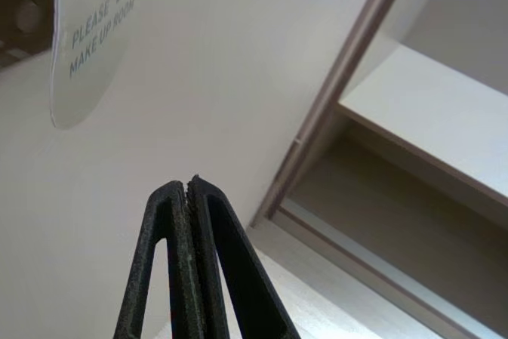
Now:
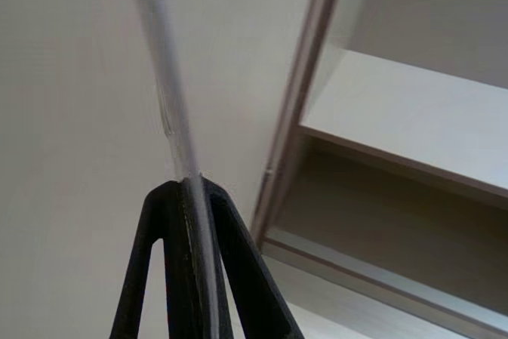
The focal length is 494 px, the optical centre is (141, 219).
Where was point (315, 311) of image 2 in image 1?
[310, 284]
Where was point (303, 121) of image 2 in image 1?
[342, 100]
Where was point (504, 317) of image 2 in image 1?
[483, 327]
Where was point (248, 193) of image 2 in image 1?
[272, 161]
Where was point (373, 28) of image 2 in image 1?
[429, 28]
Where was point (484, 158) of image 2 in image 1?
[504, 172]
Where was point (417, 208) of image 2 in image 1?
[428, 212]
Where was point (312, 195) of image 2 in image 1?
[331, 178]
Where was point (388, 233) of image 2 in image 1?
[394, 229]
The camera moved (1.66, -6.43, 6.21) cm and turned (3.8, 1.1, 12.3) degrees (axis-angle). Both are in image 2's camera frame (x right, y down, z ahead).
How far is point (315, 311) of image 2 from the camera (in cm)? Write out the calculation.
In image 1: (310, 284)
Lens distortion: small
Without the rotation = (310, 284) rotated by (-3.8, -1.1, -12.3) degrees = (314, 280)
Parallax in y = 280 - 311 = -31 px
Pixels from centre = 280 - 219 = 61 px
Depth = (focal length × move down - pixels from centre × move ahead) / parallax = (494 × (-6.43) - 61 × 6.21) / (-31) = (-3176.42 - 378.81) / (-31) = -3555.23 / (-31) = 114.7 cm
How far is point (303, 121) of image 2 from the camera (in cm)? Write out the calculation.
In image 1: (342, 100)
Lens distortion: small
Without the rotation = (342, 100) rotated by (-3.8, -1.1, -12.3) degrees = (302, 97)
Parallax in y = 97 - 121 = -24 px
Pixels from centre = 97 - 219 = -122 px
Depth = (focal length × move down - pixels from centre × move ahead) / parallax = (494 × (-6.43) - (-122) × 6.21) / (-24) = (-3176.42 - (-757.62)) / (-24) = -2418.8 / (-24) = 100.8 cm
